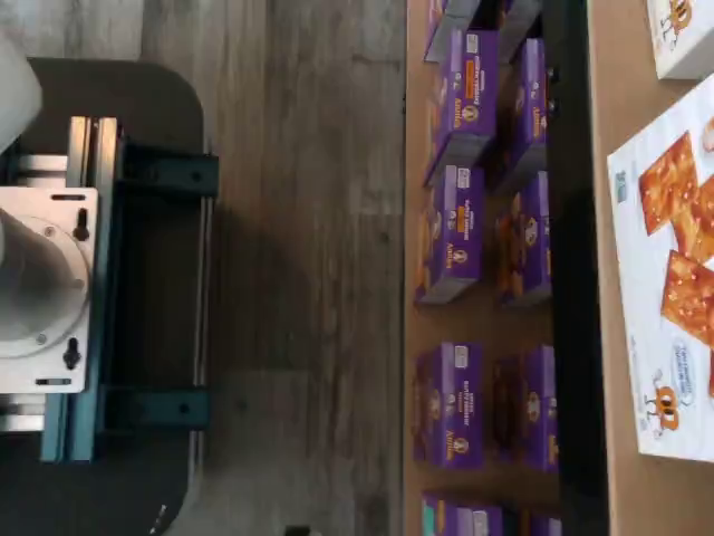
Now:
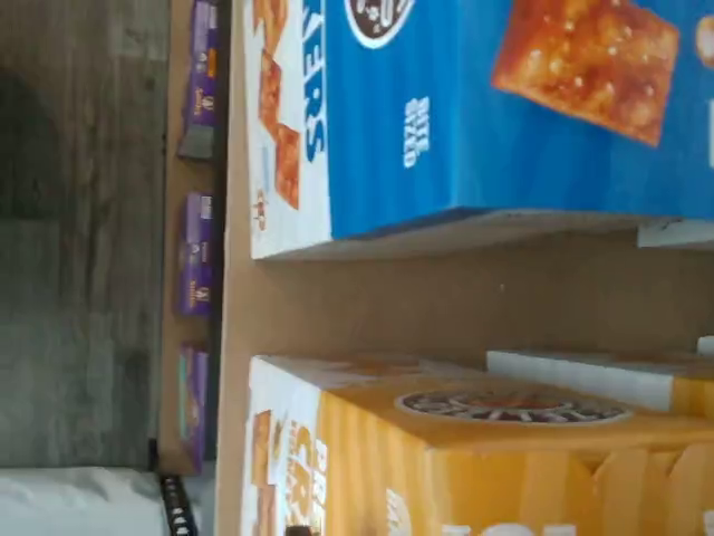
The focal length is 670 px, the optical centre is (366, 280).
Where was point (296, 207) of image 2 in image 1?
out of view
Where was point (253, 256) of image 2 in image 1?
[641, 450]
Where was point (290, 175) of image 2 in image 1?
out of view
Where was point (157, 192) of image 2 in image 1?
[393, 338]
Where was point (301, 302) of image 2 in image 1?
[694, 500]
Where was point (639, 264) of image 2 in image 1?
out of view
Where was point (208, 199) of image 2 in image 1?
[462, 349]
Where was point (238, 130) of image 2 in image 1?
[612, 318]
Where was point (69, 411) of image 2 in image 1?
out of view
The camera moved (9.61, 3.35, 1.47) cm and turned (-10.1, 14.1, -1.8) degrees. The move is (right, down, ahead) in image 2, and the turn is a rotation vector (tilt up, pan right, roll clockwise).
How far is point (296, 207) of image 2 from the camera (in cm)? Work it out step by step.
In image 1: out of view, so can't triangulate
Depth by eye ≈ 23.1 cm
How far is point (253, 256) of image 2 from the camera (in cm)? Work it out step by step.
In image 1: (641, 450)
Lens distortion: small
Corrected for the turn = (641, 450) rotated by (10.1, -14.1, 1.8) degrees = (454, 326)
Parallax in x = 454 − 253 = 201 px
Pixels from centre = 454 − 366 = 88 px
Depth = (focal length × move right − pixels from centre × move ahead) ÷ parallax = (670 × 9.61 − 88 × 1.47) ÷ 201 = (6438.7 − 129.36) ÷ 201 = 6309.34 ÷ 201 = 31.4 cm
